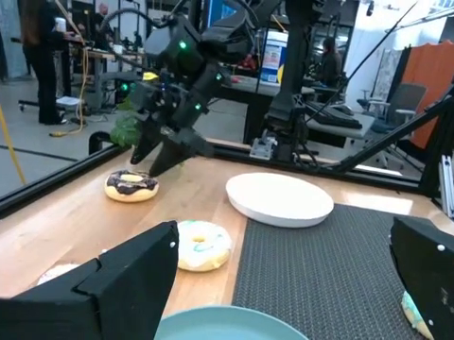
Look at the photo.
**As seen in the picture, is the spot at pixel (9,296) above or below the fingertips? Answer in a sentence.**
In the picture, the spot at pixel (9,296) is below the fingertips.

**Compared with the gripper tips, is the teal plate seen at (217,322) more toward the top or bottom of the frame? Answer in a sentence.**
The teal plate seen at (217,322) is nearer the bottom of the frame than the gripper tips.

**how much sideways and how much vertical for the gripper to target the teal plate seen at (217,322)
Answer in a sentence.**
Move 1.8 inches to the left and 6.7 inches down.

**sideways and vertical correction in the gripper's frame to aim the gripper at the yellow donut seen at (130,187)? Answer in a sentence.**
The sideways and vertical offset from the gripper's axis to the yellow donut seen at (130,187) is 8.1 inches to the left and 5.2 inches down.

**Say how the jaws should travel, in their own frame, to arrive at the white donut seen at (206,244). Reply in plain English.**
To get to the white donut seen at (206,244): 2.7 inches to the left, 6.2 inches down and 9.1 inches forward.

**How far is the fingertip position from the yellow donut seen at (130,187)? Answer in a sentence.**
That's about 16.8 inches.

